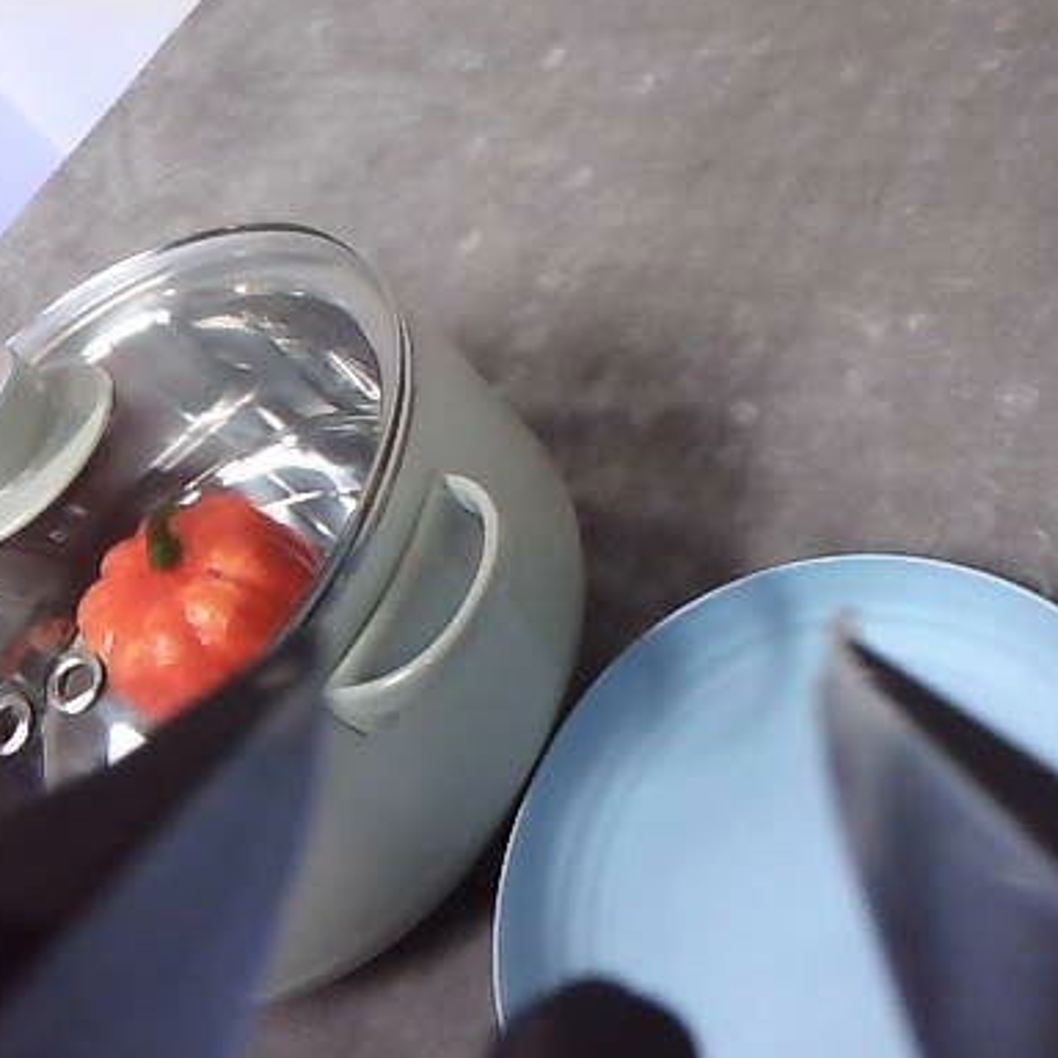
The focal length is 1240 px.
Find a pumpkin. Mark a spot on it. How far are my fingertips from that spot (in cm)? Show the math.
Where the fingertips would meet: pixel (574, 660), depth ~ 13.4 cm
Pumpkin: pixel (194, 596), depth ~ 40.1 cm
Forward = object depth - fingertip depth = 40.1 - 13.4 = 26.7 cm
Right of the fingertips ~ -12.3 cm
Down from the fingertips ~ 3.1 cm
Distance = sqrt(forward**2 + right**2 + down**2) = sqrt(26.7**2 + (-12.3)**2 + 3.1**2) = 29.6 cm
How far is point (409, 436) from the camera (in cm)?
35.2
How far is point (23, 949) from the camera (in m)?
0.071
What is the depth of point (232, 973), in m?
0.103
